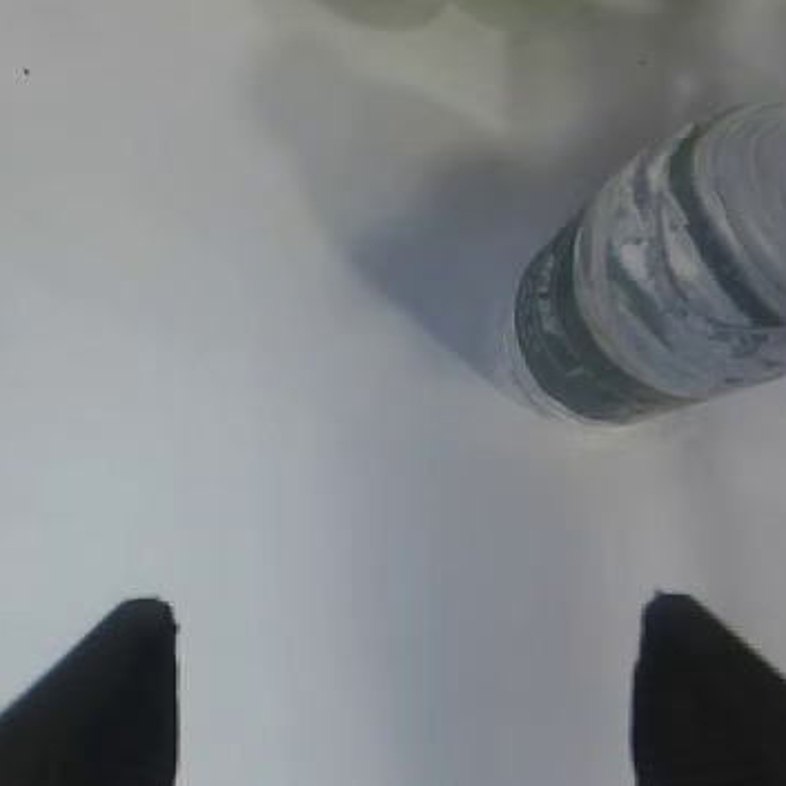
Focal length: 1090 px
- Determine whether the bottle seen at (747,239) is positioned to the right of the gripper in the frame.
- yes
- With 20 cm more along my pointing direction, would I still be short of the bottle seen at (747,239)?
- no
